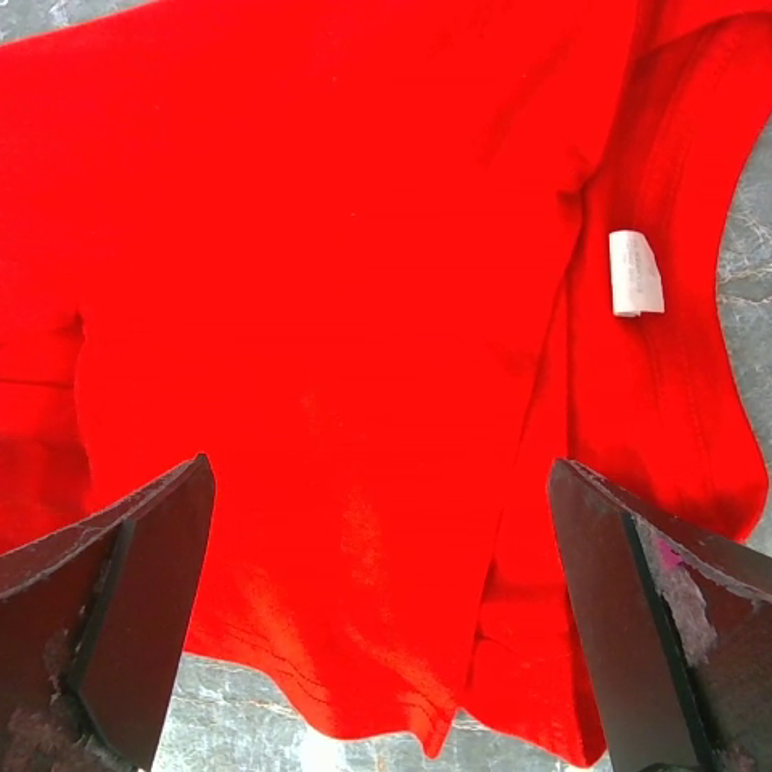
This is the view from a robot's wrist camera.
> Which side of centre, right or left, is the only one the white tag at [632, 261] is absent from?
left
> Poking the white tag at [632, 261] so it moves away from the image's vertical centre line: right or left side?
left
